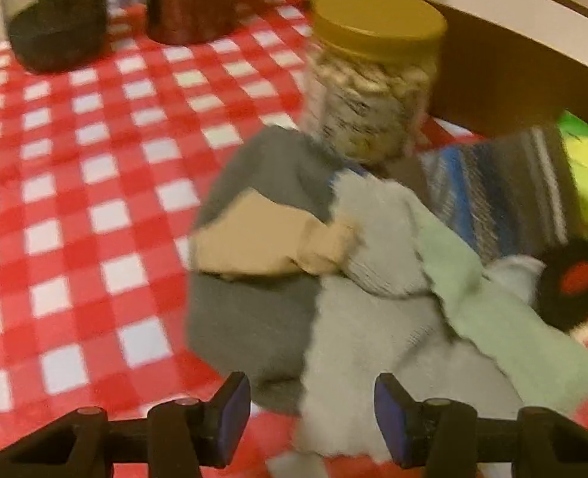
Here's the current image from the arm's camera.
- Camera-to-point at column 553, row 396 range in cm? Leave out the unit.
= 22.4
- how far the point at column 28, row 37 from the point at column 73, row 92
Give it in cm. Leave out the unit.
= 9.0
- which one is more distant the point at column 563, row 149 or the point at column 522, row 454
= point at column 563, row 149
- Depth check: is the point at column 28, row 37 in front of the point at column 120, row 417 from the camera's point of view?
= Nope.
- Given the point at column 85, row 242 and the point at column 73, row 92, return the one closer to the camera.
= point at column 85, row 242
